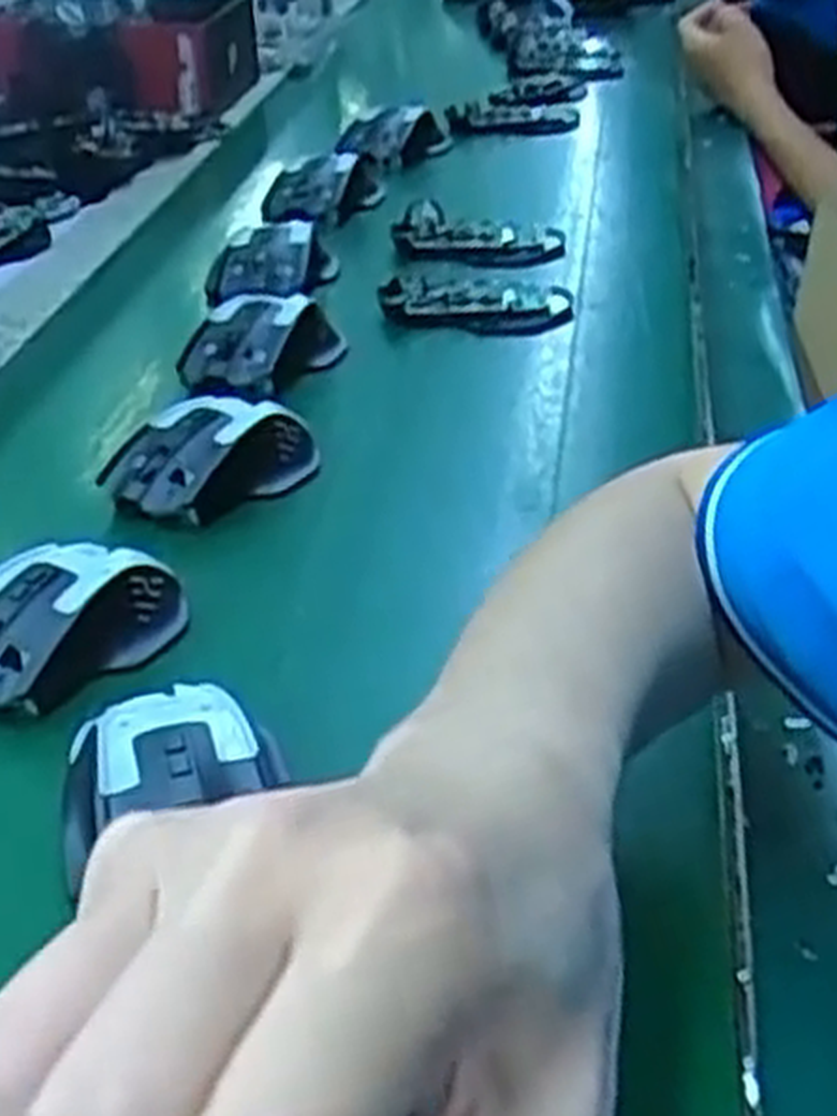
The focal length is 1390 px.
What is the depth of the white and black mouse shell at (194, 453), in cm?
66.8
